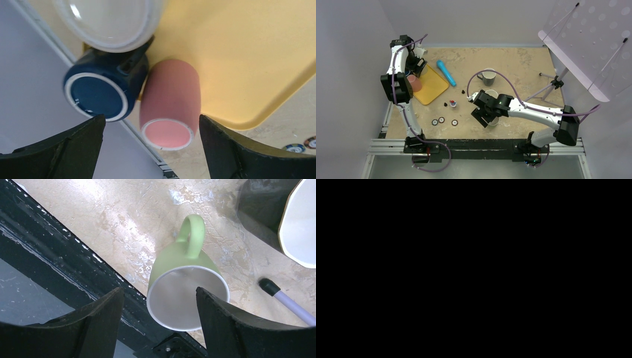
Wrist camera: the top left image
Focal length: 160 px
### what depth is the pink cup at (169,96) at
Answer in a sentence.
From where the picture was taken, the pink cup at (169,96) is about 0.171 metres away.

### Width of the pink cup at (169,96) greater than 0.04 metres?
yes

### Quick question, how long is the pink cup at (169,96)? Answer in a sentence.
Lengthwise, the pink cup at (169,96) comes in at around 0.118 metres.

### Range to the dark blue mug at (99,89)? Answer in a sentence.
Measured from the camera, the dark blue mug at (99,89) is 0.167 metres away.

